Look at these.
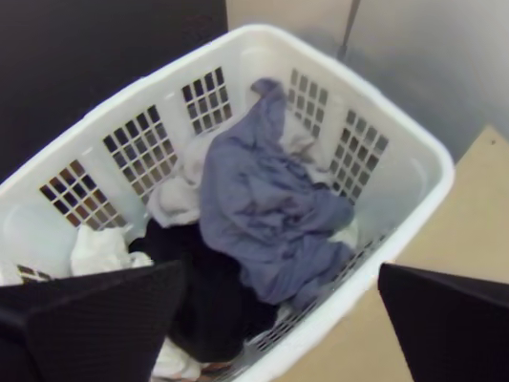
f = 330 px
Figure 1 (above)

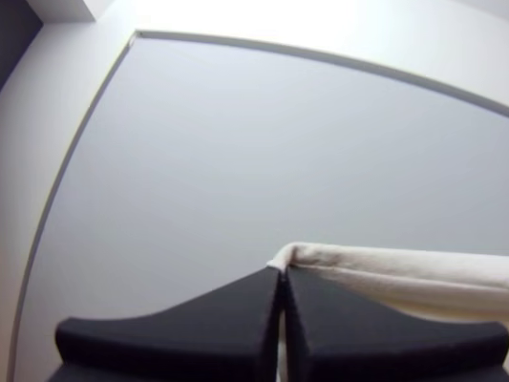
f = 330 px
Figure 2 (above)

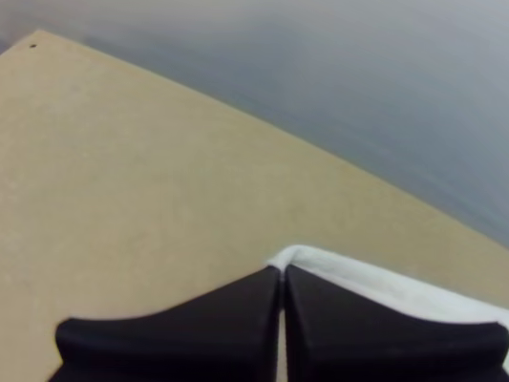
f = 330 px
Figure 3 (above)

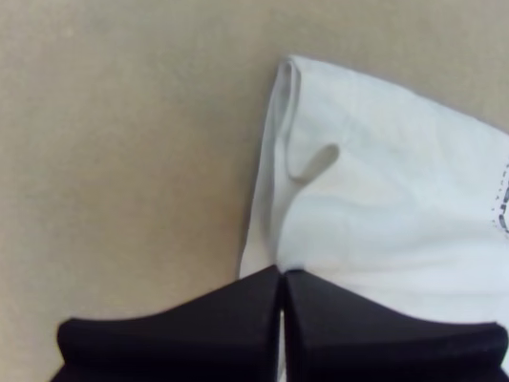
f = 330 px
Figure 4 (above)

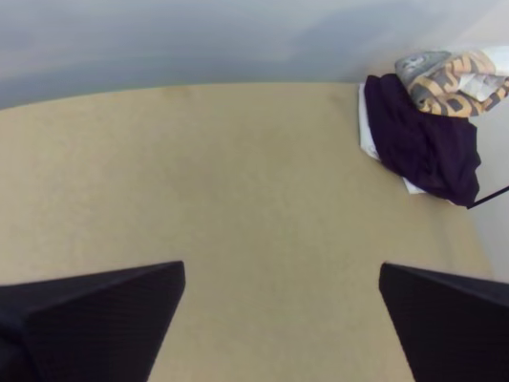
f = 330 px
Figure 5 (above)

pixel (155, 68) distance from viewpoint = 21.9 in
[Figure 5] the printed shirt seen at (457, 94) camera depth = 17.3 in
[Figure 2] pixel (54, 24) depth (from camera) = 40.2 in
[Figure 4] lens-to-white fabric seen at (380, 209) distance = 5.7 in
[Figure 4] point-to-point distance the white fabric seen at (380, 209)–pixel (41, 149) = 6.0 in
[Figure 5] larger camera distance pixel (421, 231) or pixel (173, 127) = pixel (421, 231)
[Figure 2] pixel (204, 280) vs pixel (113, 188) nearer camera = pixel (204, 280)
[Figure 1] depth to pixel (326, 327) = 11.1 in
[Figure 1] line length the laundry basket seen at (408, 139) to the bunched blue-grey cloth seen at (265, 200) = 8.5 in
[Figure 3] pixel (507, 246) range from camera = 16.4 in
